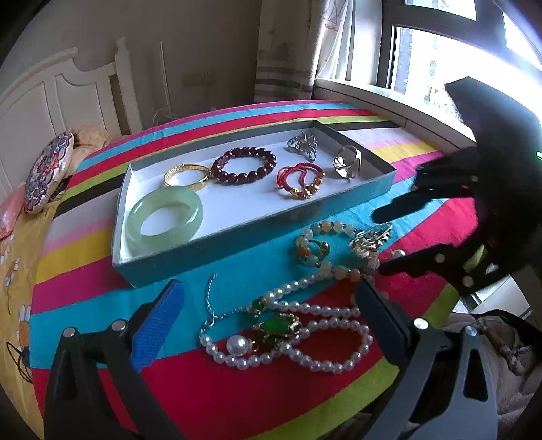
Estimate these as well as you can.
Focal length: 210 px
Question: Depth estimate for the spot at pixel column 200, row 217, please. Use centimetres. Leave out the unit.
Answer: 18.0

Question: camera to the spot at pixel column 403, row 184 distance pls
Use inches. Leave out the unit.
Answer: 9.6

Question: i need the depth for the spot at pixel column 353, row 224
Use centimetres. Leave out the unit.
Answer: 19.1

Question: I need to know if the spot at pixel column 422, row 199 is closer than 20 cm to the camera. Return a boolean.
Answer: true

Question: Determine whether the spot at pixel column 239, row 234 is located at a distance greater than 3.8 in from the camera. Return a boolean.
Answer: true

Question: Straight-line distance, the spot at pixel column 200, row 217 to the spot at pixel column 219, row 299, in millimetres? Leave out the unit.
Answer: 77

